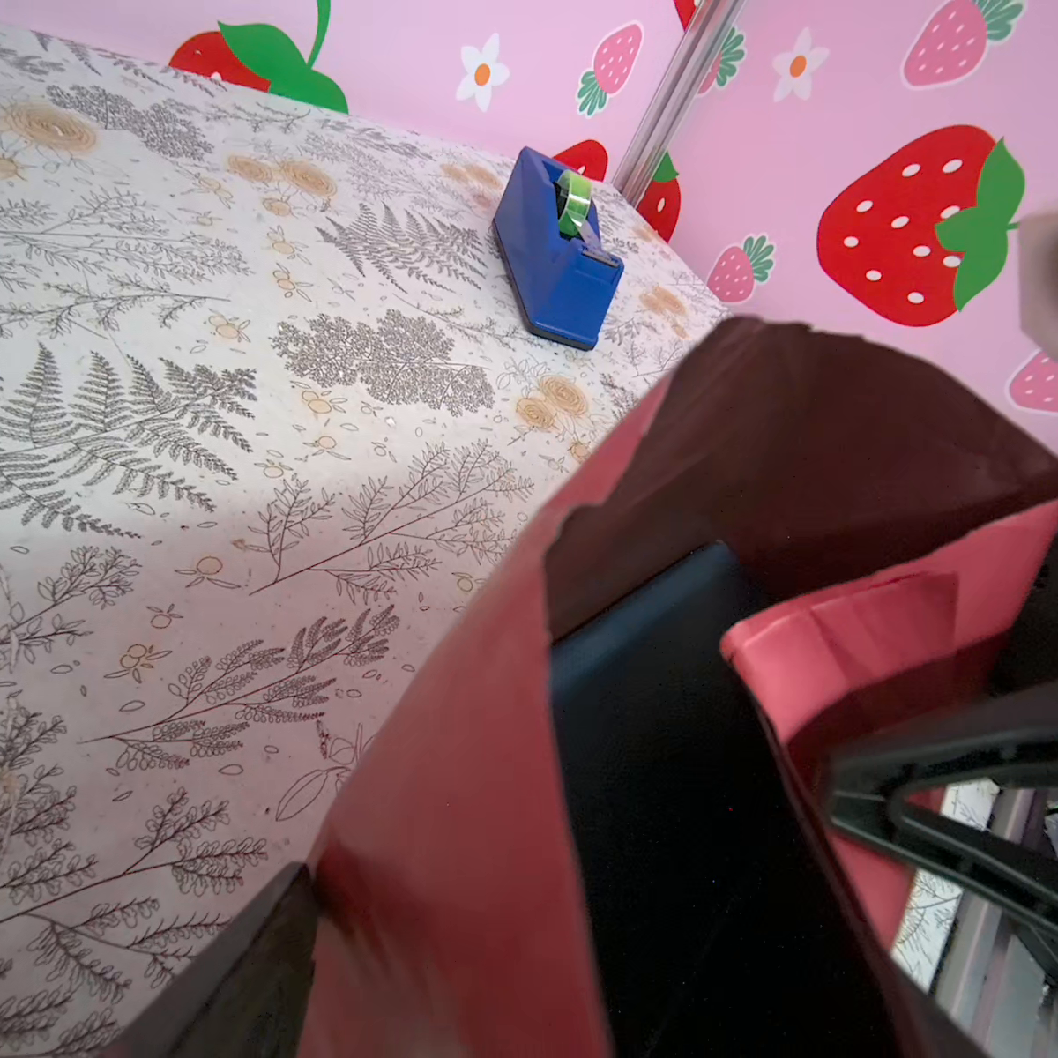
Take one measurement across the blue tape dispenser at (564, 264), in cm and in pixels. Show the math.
Physical size ≈ 16.5 cm
Endpoints: (523, 150), (593, 345)
Apparent size = √((593 - 523)² + (345 - 150)²) = 207 px
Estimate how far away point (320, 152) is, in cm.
46.5
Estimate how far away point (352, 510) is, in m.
0.282
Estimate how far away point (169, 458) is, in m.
0.253
